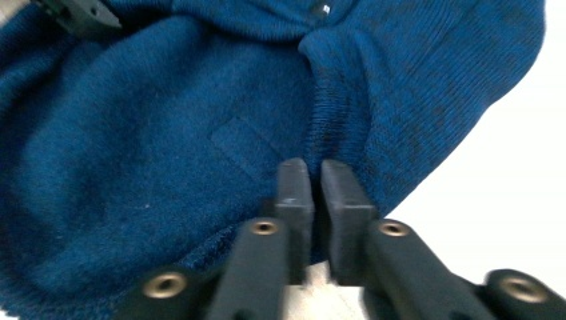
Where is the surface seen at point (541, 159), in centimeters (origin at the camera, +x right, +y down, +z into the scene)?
(12.4, 0.0, 13.7)

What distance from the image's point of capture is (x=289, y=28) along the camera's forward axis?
16.0 centimetres

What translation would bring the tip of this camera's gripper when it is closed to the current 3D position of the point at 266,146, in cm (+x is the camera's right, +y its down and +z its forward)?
(-1.6, -1.2, 1.1)

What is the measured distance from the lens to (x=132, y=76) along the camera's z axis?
0.134 metres

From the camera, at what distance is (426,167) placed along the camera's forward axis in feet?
0.325

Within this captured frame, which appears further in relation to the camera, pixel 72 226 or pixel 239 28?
pixel 239 28

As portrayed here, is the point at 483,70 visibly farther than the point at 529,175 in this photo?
No

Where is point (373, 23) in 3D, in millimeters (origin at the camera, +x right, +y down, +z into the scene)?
(45, -67, 142)

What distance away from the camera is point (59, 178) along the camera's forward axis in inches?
4.17

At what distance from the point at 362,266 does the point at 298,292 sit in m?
0.034

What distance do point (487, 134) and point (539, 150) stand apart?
0.079 ft

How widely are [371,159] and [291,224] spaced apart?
0.043m

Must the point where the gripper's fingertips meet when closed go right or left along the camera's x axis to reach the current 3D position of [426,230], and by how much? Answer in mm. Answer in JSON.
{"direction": "right", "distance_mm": 53}

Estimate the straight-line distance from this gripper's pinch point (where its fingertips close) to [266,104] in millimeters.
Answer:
46

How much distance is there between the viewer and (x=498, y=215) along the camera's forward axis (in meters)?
0.126

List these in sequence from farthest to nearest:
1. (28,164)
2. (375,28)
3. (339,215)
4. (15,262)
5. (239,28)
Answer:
(239,28) → (375,28) → (28,164) → (15,262) → (339,215)

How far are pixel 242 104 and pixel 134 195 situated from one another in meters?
0.062

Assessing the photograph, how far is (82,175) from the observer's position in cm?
10.9

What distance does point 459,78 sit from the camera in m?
0.109

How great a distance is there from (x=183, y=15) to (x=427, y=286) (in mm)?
171

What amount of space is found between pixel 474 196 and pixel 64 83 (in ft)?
0.696

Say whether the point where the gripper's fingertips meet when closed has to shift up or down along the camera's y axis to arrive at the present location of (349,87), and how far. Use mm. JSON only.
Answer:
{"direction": "up", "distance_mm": 36}

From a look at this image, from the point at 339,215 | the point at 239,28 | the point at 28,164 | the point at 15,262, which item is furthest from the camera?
the point at 239,28

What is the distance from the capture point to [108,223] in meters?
0.102

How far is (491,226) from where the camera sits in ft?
0.409

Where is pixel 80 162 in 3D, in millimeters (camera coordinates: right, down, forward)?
(-78, 1, 111)

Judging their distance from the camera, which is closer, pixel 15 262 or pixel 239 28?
pixel 15 262
